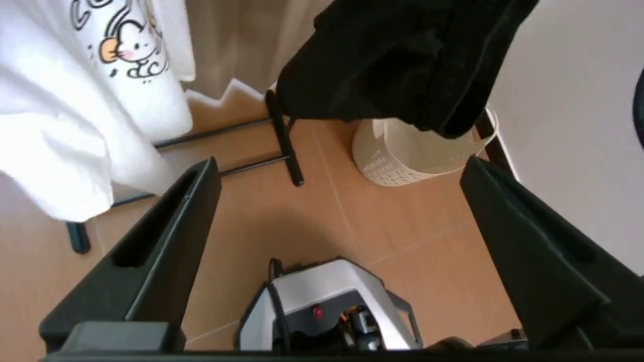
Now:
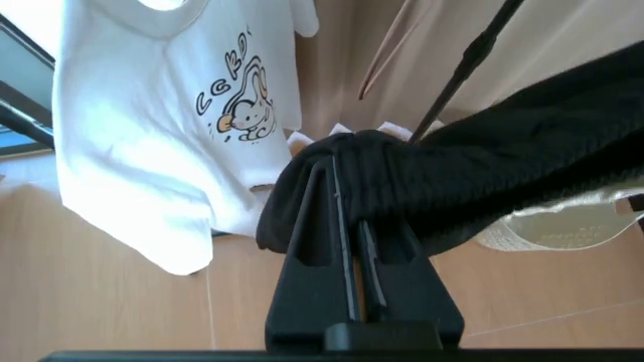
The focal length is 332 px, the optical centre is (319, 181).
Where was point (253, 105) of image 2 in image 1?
[141, 29]
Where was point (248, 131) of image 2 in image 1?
[138, 64]
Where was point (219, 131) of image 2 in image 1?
[103, 60]
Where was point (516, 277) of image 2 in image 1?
[406, 208]
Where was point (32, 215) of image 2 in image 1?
out of view
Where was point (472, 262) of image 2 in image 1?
[370, 201]
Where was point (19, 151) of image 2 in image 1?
out of view
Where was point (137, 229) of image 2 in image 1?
[18, 149]
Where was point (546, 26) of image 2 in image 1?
out of view
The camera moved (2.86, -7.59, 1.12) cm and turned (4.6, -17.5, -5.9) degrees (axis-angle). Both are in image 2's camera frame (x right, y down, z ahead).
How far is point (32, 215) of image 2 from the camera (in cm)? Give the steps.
Match in image 1: out of view, so can't triangulate
Depth by eye ≈ 125.0 cm
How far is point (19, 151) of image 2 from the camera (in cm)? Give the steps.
Match in image 1: out of view, so can't triangulate
Depth by eye ≈ 127.5 cm
